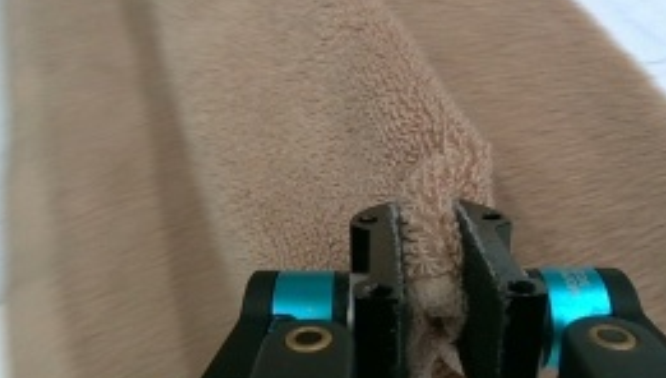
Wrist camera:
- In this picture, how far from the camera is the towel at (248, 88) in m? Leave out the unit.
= 0.199
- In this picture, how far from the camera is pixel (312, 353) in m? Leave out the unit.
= 0.067
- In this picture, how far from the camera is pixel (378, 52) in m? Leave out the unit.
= 0.181
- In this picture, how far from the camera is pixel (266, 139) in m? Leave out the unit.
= 0.184
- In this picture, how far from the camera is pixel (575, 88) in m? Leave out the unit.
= 0.185
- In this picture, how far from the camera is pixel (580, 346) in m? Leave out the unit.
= 0.064
